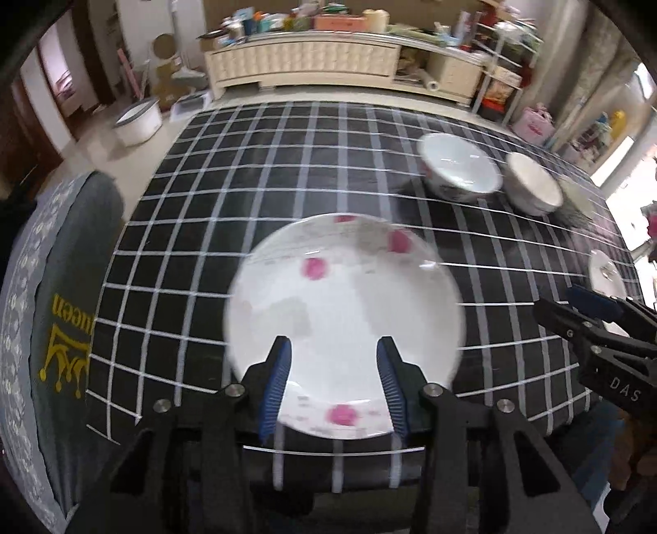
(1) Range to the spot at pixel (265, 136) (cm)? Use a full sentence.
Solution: The spot at pixel (265, 136) sits 34.3 centimeters from the camera.
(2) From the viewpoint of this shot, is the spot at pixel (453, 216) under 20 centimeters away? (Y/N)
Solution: N
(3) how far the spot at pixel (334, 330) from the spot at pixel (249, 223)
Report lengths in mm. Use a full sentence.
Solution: The Euclidean distance from the spot at pixel (334, 330) to the spot at pixel (249, 223) measures 154 millimeters.
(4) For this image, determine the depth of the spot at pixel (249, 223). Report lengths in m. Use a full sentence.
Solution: From the lens, the spot at pixel (249, 223) is about 0.270 meters away.
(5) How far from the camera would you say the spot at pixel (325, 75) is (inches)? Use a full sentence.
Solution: The range from the camera to the spot at pixel (325, 75) is 46.3 inches.
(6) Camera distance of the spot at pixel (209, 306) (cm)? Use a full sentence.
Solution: From where the picture was taken, the spot at pixel (209, 306) is about 22.6 centimeters away.
